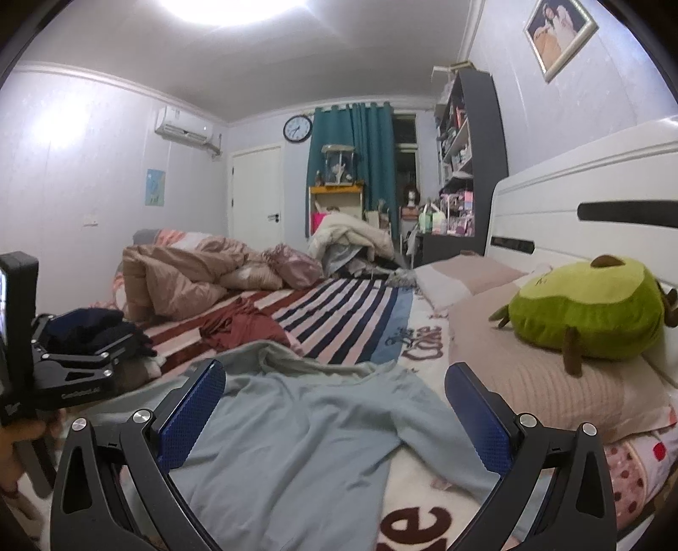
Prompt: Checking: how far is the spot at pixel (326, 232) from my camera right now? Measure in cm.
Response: 199.6

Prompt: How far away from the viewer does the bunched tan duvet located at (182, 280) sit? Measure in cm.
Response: 85.5

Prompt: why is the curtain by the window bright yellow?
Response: it's not yellow, the curtain is teal.

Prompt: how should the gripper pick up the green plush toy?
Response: squeeze it gently around its soft body

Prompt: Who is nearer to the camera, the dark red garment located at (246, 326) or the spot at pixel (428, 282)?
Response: dark red garment located at (246, 326)

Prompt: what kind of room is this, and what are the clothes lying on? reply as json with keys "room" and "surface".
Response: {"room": "bedroom", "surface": "bed"}

